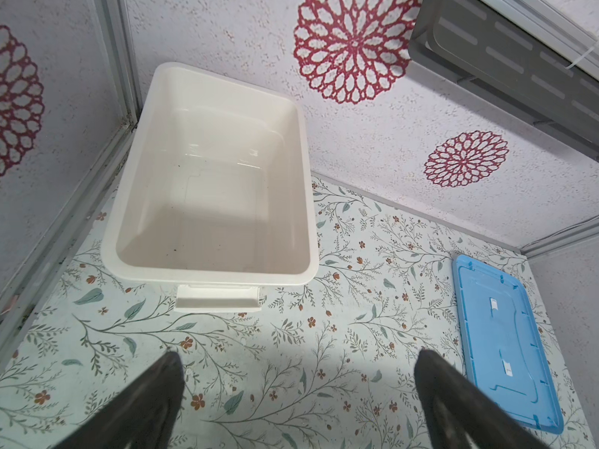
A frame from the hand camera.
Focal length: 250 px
Q: If one sentence says the blue lid is not left of centre and another says the blue lid is not right of centre, which sentence is correct, the first or the second?
A: The first
Q: To put the blue lid at the image centre by turning the camera, should the camera turn left or right?
A: Right
